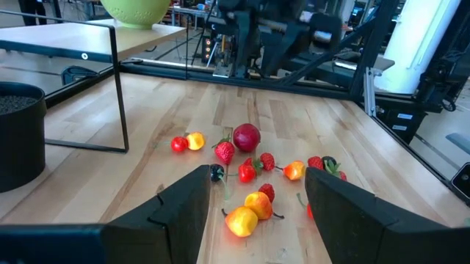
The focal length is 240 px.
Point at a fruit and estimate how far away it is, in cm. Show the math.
Pixel: (246, 137)
Opposite edges: (246, 123), (246, 152)
Size in pixels = 152 − 123 = 29 px
Real size ≈ 4.9 cm
Depth = focal length × real size ÷ size in pixels = 240 × 4.9 ÷ 29 = 40.6 cm
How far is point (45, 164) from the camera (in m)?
0.32
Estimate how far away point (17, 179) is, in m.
0.28
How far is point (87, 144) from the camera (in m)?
0.38
